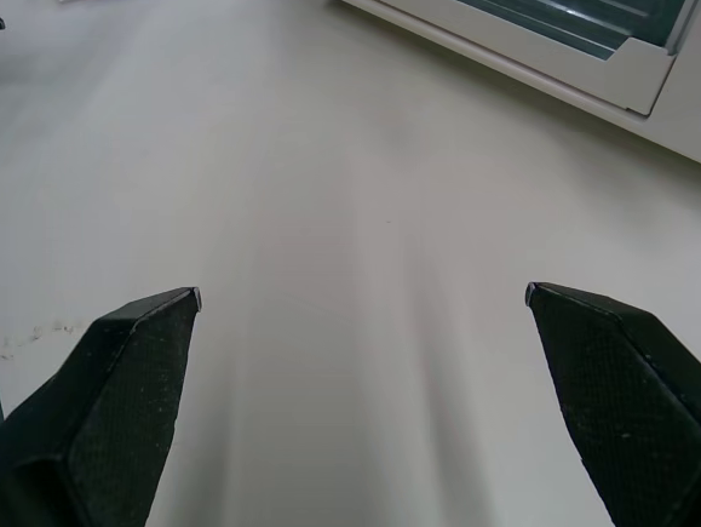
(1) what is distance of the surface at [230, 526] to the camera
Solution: around 16.2 centimetres
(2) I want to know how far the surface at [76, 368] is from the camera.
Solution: around 6.4 centimetres
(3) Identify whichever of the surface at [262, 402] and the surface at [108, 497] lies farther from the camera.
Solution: the surface at [262, 402]
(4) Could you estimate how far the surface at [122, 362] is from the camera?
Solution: around 6.7 centimetres
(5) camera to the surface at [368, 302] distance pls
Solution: around 21.3 centimetres
